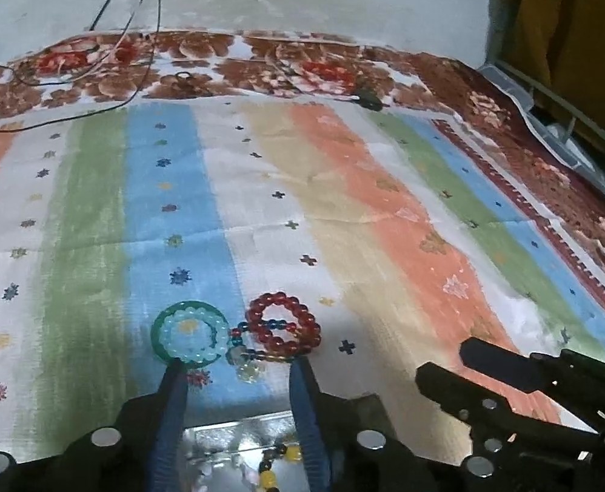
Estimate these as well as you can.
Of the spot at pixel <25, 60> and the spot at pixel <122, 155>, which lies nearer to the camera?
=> the spot at pixel <122, 155>
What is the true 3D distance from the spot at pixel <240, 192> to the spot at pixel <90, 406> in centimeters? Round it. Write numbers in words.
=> thirty-three centimetres
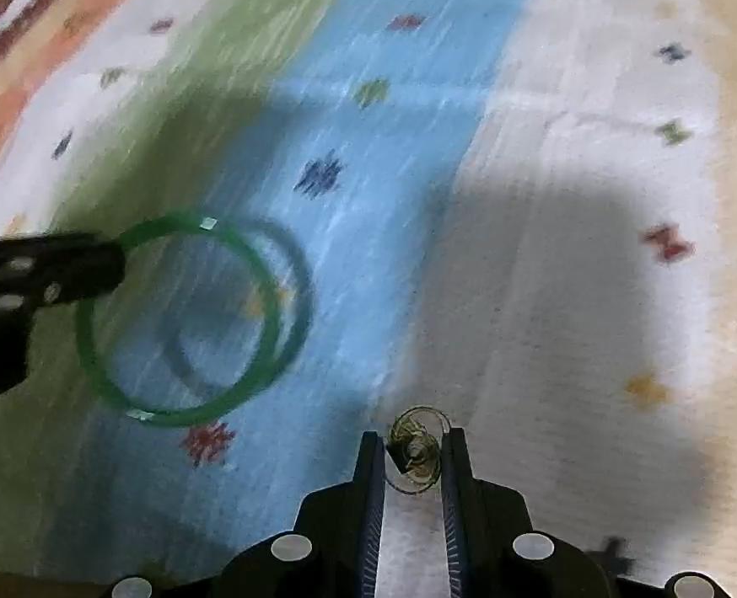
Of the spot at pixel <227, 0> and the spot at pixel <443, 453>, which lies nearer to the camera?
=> the spot at pixel <443, 453>
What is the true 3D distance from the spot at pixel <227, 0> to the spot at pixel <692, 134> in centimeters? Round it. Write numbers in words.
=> thirty-one centimetres
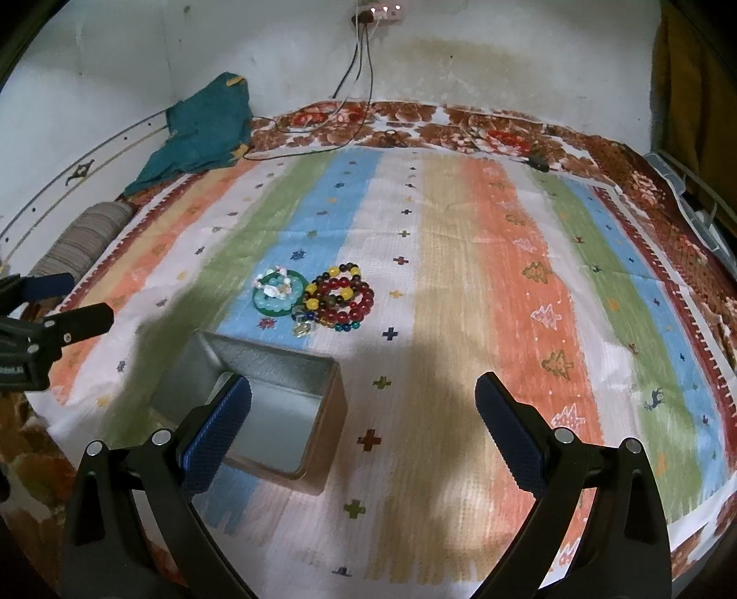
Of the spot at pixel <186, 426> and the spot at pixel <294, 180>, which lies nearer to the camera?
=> the spot at pixel <186, 426>
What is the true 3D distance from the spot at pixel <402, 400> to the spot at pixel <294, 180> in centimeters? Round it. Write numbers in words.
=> fifty-two centimetres
